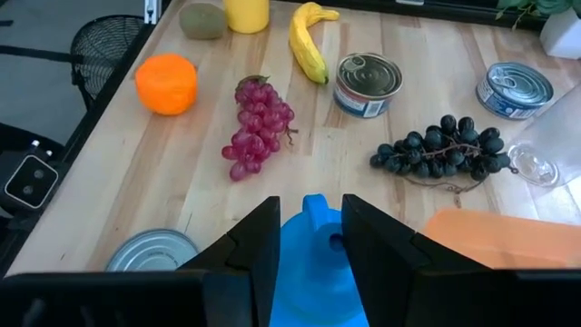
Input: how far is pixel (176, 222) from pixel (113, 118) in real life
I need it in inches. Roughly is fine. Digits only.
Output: 7
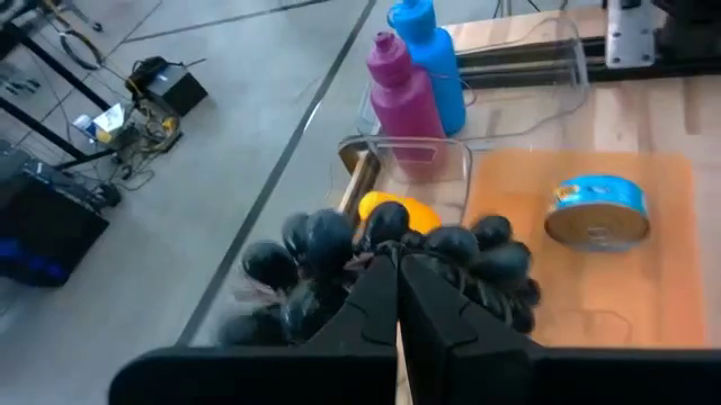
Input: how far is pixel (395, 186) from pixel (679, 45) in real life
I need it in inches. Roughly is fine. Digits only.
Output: 15
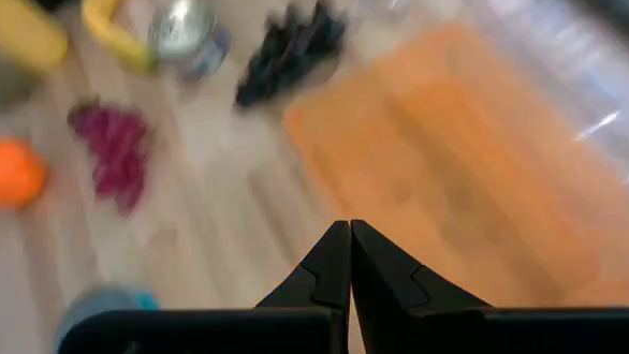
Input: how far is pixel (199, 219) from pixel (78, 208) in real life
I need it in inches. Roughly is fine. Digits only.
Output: 6
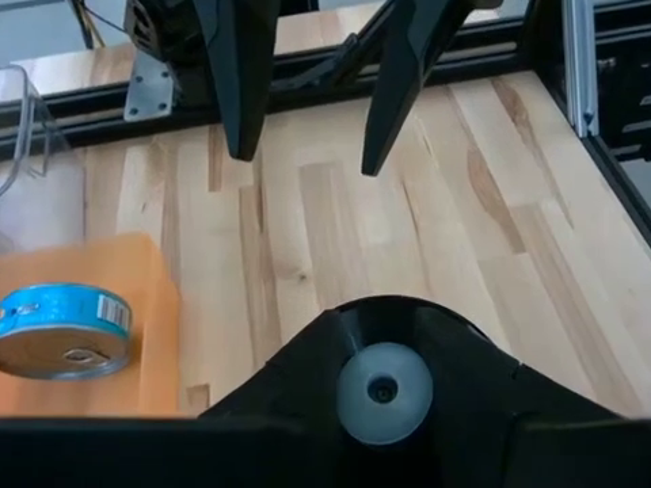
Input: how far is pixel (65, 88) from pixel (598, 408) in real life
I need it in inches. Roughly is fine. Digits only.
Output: 24
